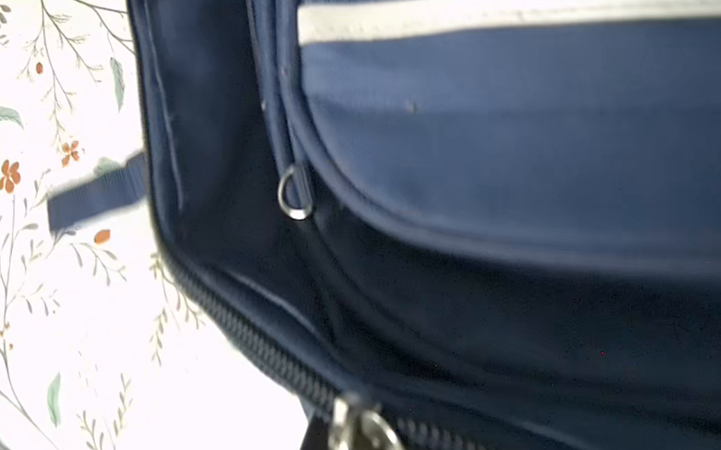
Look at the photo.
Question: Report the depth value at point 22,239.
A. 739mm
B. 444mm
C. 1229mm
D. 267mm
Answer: D. 267mm

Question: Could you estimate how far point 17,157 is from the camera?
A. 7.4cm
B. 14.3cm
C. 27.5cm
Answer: C. 27.5cm

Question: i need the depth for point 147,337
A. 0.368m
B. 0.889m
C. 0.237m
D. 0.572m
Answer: C. 0.237m

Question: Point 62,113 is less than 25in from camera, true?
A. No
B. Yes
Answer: B. Yes

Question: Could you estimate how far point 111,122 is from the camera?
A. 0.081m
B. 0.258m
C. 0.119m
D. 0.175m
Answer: B. 0.258m

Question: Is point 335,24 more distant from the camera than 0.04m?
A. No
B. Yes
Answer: B. Yes

